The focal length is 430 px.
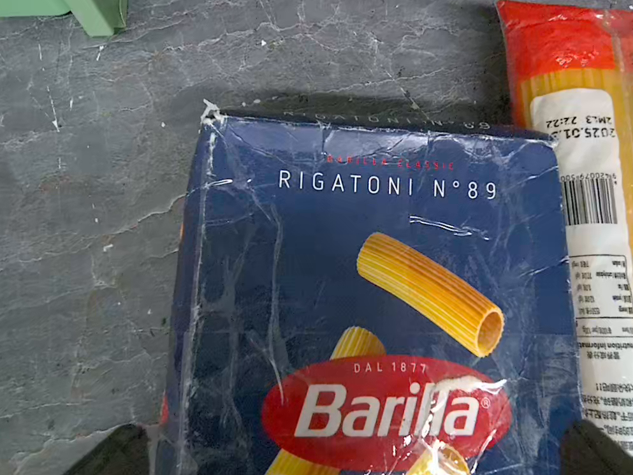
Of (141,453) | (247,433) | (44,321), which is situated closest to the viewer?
(141,453)

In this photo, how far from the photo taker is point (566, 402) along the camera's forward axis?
0.146m

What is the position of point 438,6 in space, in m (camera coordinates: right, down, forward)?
(0.076, -0.134, 0.251)

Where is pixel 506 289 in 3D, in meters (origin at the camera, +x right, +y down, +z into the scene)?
(0.073, 0.018, 0.159)

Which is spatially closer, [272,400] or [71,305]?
[272,400]

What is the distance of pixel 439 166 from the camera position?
0.165 metres

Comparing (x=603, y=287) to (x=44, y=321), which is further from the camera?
(x=44, y=321)

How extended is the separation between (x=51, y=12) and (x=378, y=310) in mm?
225

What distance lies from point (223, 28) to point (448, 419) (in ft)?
0.723

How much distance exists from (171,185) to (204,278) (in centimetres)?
9.2

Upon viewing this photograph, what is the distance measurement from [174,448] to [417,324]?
0.295 feet

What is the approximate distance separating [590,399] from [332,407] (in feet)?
0.323

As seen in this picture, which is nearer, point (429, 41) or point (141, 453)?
point (141, 453)

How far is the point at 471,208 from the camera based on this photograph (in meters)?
0.165

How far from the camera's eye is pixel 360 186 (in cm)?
16.4

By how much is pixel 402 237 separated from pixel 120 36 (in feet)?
0.637

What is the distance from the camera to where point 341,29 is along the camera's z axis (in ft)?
0.811

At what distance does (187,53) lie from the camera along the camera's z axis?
0.242m

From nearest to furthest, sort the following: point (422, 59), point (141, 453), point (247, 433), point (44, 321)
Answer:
point (141, 453) < point (247, 433) < point (44, 321) < point (422, 59)

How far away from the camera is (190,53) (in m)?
0.242

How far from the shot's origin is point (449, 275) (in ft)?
0.529

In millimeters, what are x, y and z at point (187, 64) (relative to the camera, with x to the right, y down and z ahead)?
(-71, -91, 241)

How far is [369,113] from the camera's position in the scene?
0.781 feet
